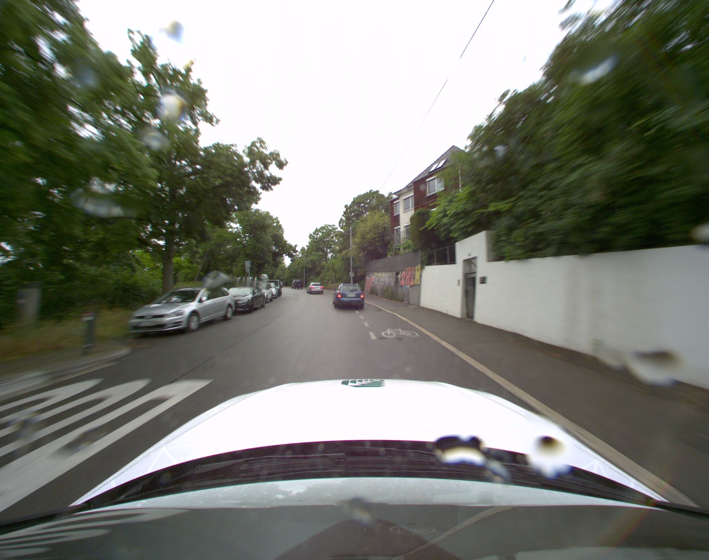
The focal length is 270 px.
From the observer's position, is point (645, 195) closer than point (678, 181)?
No

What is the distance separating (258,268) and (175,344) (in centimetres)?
3072

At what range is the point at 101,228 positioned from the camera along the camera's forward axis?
479 inches

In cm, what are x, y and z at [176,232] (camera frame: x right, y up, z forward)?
(-808, 200, 1174)

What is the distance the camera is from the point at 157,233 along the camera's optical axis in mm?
13276

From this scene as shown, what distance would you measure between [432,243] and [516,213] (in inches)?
339

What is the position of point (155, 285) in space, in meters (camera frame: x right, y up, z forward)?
(-12.89, -0.42, 16.80)

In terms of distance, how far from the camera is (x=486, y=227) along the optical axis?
35.0 feet

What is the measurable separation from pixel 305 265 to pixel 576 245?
64281mm

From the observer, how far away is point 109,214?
38.5 feet

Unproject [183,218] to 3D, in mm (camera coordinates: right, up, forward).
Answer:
(-8165, 2722, 12302)

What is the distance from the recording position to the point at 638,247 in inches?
182

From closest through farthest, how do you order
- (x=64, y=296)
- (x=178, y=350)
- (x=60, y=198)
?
(x=178, y=350) → (x=60, y=198) → (x=64, y=296)

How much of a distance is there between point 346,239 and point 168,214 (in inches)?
1121

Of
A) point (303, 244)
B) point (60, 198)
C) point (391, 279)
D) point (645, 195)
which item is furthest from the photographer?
point (303, 244)

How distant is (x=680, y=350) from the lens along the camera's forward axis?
12.0ft

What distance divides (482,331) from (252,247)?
78.6 feet

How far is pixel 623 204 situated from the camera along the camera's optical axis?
14.3 feet

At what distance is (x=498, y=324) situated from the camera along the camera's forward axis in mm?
7869

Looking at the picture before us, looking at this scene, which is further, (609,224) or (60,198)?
(60,198)

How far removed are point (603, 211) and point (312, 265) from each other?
5964cm

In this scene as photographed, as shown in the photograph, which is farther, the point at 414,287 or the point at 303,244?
the point at 303,244

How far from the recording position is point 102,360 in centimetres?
522
